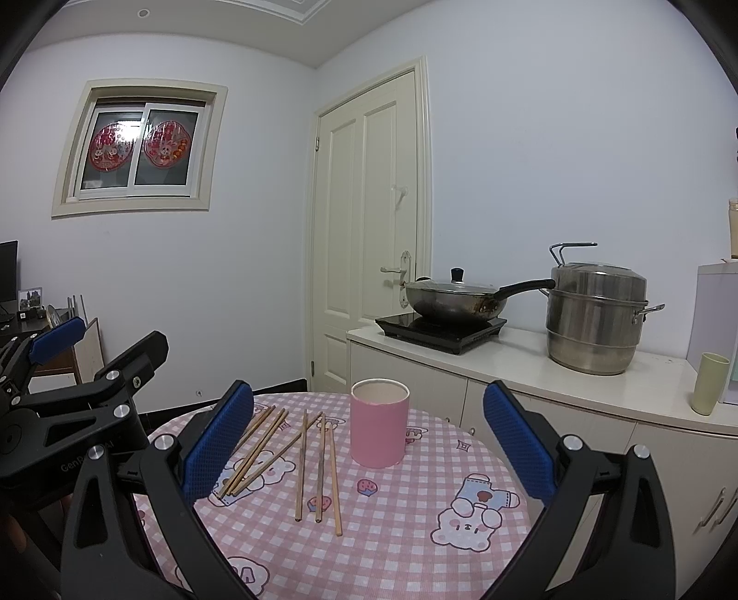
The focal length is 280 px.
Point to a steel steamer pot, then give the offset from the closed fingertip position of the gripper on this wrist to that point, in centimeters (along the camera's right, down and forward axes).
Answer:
[595,318], offset (48.7, -0.1, 34.1)

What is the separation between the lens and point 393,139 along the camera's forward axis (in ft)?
4.183

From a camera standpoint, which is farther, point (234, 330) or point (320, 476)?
point (234, 330)

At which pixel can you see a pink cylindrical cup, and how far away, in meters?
(378, 429), 0.343 meters

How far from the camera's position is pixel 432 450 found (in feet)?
1.280

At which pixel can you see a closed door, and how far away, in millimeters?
(369,221), 1444 millimeters

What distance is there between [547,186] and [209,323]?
1.810 meters

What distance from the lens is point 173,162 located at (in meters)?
1.277

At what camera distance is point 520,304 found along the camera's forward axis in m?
0.926

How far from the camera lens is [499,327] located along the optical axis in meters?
0.839

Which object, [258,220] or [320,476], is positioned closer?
[320,476]

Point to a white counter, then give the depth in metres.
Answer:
(530, 360), 0.603 metres

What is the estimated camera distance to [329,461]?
36.5 centimetres

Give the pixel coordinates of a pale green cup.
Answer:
(711,383)

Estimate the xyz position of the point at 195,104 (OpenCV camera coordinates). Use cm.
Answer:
(-111.7, -127.4, 126.2)

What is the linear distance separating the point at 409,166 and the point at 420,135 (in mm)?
165

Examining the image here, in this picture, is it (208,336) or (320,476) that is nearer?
(320,476)

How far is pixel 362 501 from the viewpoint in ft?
0.938

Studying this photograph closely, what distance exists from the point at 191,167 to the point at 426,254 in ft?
4.844

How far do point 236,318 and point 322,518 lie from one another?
5.186 ft

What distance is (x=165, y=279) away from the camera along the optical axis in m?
1.306

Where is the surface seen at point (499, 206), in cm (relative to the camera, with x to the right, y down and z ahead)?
(49.2, -35.8, 95.0)
